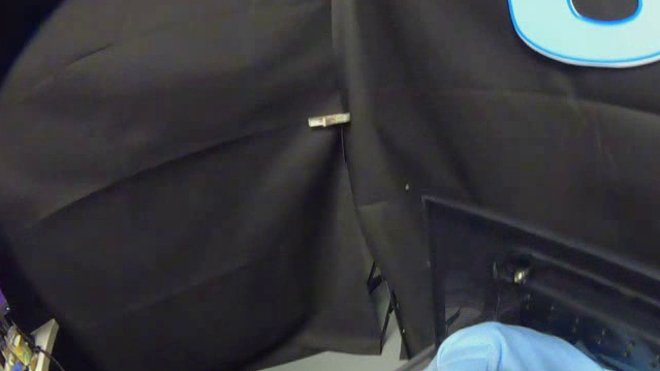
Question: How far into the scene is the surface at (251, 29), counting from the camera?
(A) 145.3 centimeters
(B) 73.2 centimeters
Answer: (B) 73.2 centimeters

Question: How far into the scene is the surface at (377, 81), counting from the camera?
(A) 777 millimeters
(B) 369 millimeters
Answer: (A) 777 millimeters

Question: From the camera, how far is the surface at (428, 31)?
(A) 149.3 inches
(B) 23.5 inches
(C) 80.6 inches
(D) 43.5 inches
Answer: (B) 23.5 inches

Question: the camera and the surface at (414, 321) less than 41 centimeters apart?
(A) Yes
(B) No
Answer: (B) No

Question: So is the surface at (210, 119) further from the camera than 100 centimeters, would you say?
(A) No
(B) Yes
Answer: (A) No

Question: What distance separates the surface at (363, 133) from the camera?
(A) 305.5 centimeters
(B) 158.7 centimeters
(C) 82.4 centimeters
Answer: (C) 82.4 centimeters

